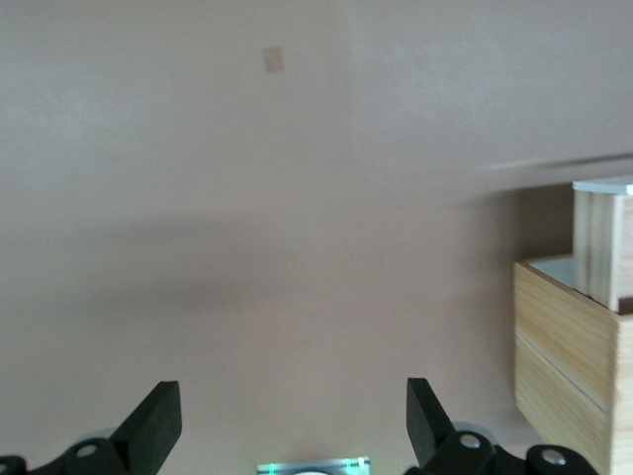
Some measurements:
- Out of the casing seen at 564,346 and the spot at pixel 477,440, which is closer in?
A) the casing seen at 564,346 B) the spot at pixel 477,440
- B) the spot at pixel 477,440
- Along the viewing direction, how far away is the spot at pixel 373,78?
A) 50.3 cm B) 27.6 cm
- A) 50.3 cm
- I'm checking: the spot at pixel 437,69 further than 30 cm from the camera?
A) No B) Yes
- B) Yes
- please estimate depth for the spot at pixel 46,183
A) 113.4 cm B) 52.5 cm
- B) 52.5 cm
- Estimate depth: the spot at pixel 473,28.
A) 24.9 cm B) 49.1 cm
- B) 49.1 cm
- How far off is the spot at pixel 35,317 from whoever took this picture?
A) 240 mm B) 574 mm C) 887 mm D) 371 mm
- B) 574 mm
